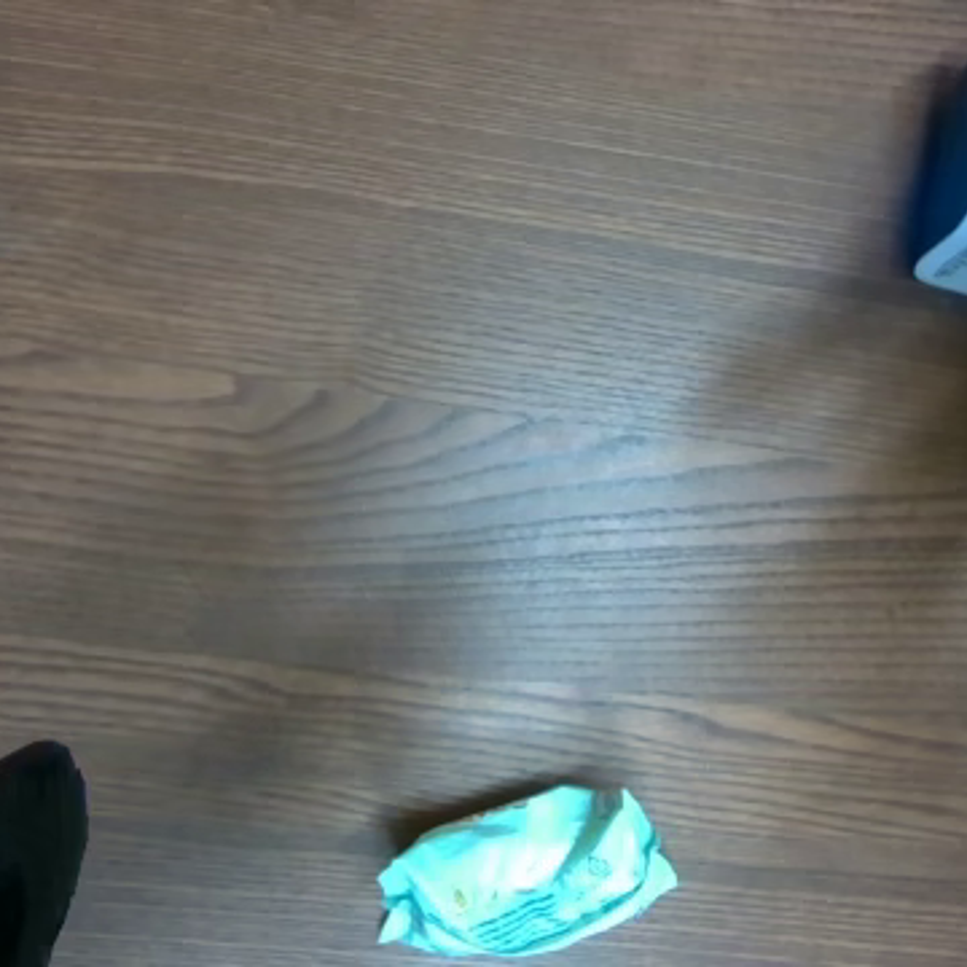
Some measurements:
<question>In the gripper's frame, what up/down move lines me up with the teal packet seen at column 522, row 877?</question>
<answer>down 221 millimeters</answer>
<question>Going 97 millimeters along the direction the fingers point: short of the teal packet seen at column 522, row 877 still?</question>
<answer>yes</answer>
